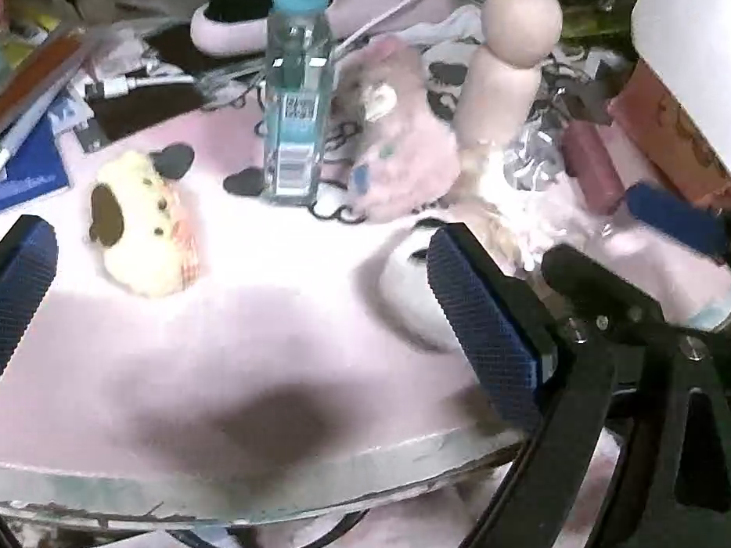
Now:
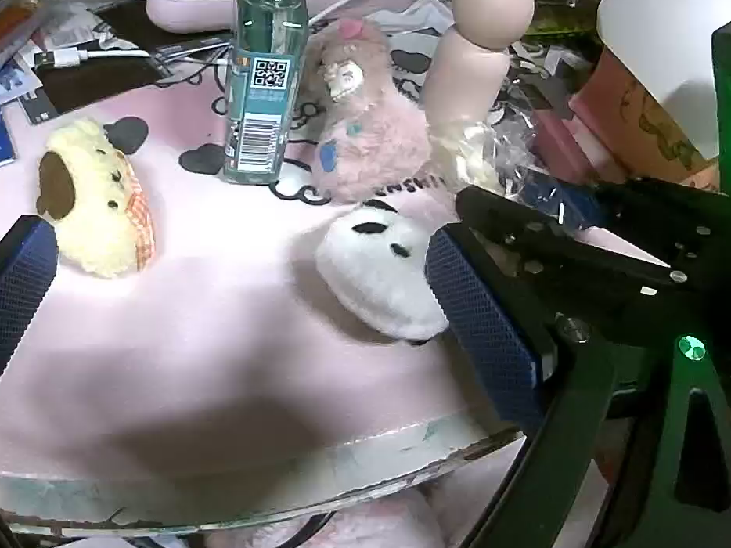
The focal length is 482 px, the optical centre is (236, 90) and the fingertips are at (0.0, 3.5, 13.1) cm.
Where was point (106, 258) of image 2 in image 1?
[154, 280]
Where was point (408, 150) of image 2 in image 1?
[436, 173]
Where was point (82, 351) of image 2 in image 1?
[127, 362]
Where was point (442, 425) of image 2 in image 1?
[462, 434]
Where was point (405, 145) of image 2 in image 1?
[432, 168]
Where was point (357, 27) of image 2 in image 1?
[390, 47]
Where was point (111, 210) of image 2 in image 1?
[157, 236]
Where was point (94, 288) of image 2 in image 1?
[141, 307]
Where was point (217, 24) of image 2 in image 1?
[259, 47]
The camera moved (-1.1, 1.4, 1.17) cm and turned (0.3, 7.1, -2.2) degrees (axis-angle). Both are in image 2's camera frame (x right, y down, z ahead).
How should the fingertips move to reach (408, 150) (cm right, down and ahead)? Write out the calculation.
Match in image 1: (436, 173)
Lens distortion: too large to triangulate
Depth ~ 18.7 cm
Right of the camera ~ 7.1 cm
Down from the camera ~ 2.4 cm
Offset = (right, down, depth) - fingertips = (7.1, 2.4, 18.7) - (0.0, 3.5, 13.1) = (7.1, -1.1, 5.6) cm
Between the fingers? no
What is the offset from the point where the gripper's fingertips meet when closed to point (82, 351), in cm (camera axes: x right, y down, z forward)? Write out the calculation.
Match in image 1: (127, 362)
Lens distortion: too large to triangulate
Depth ~ 14.3 cm
Right of the camera ~ -5.3 cm
Down from the camera ~ 9.0 cm
Offset = (right, down, depth) - fingertips = (-5.3, 9.0, 14.3) - (0.0, 3.5, 13.1) = (-5.3, 5.5, 1.2) cm
Between the fingers? no
